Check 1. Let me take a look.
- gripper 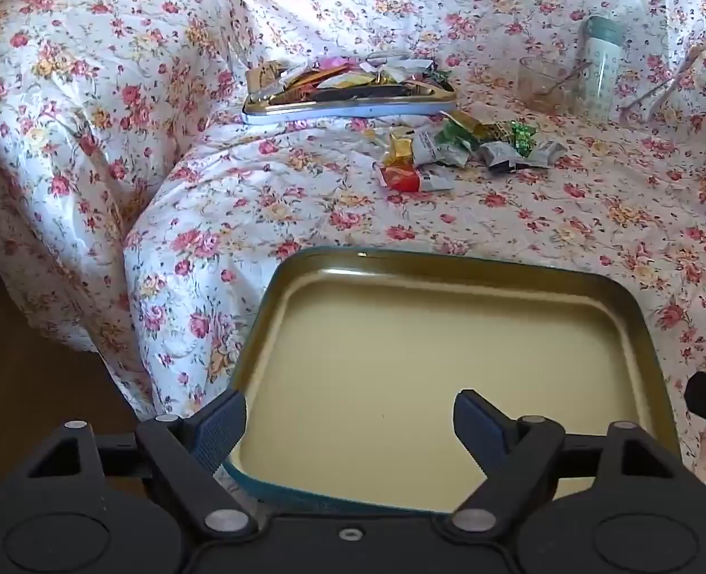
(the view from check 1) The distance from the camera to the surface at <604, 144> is 0.508 m.
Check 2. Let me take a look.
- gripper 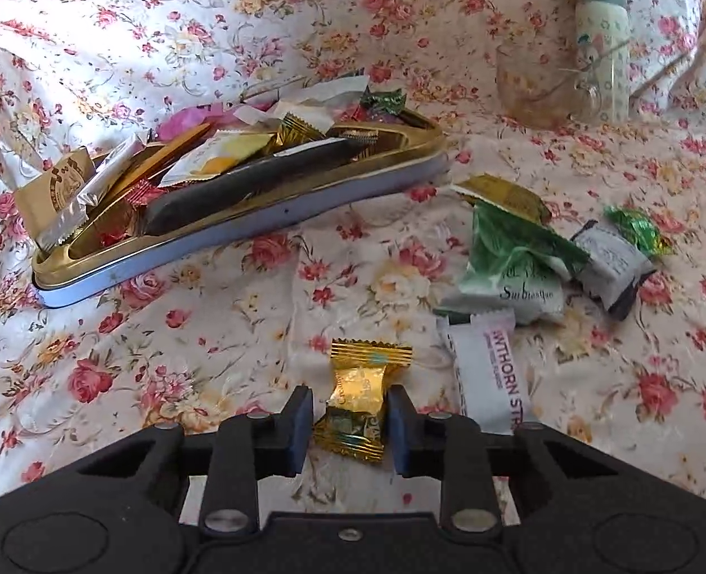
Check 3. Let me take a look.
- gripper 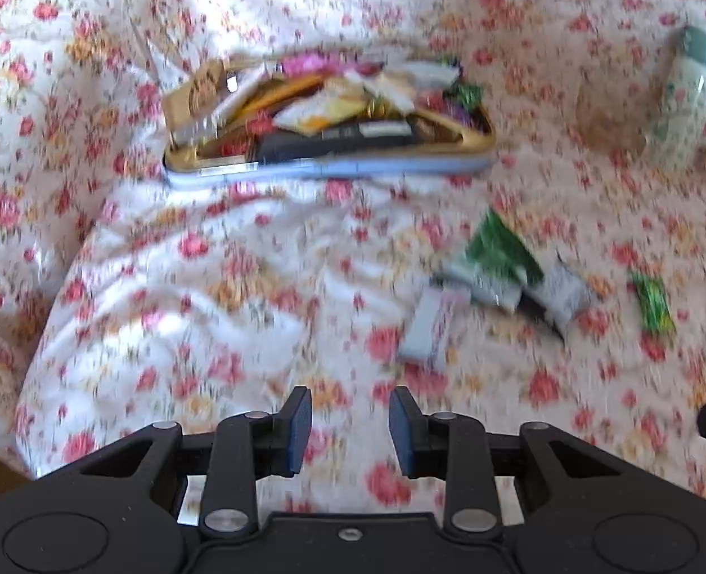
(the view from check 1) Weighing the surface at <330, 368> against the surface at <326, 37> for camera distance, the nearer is the surface at <330, 368>.
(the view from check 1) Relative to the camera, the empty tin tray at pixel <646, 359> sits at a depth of 0.275 m.
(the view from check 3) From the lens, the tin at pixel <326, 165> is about 0.335 m away.
